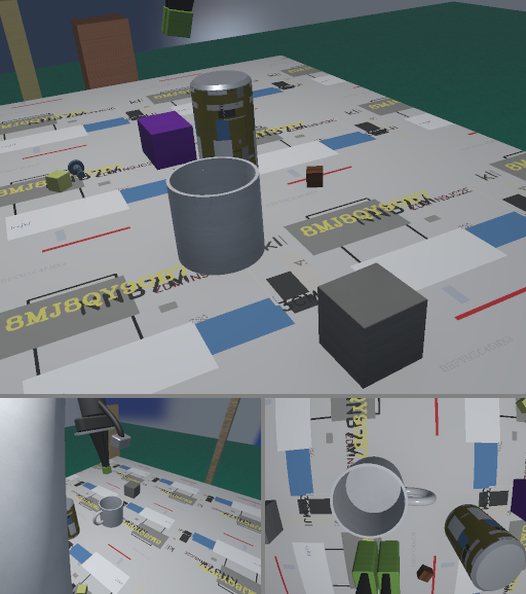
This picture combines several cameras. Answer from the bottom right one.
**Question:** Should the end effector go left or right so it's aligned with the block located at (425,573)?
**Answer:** Right.

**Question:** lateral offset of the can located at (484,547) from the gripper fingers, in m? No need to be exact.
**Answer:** Right: 0.09m.

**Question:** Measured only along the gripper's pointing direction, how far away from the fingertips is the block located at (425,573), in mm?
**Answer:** Approx. 137mm.

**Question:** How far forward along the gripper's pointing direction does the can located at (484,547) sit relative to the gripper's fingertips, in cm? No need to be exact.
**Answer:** Approx. 7cm.

